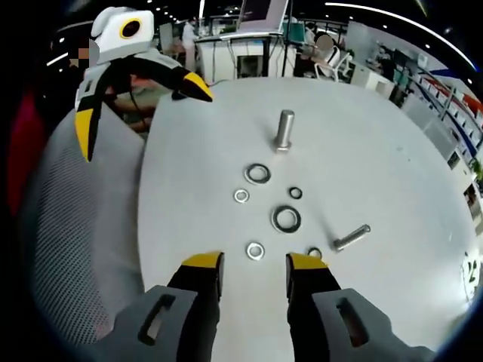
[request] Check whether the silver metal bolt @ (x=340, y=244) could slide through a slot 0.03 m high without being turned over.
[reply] No.
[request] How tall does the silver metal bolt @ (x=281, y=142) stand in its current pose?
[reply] I'd say 0.065 m.
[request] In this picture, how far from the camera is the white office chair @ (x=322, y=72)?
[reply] The white office chair @ (x=322, y=72) sits about 1.683 m away.
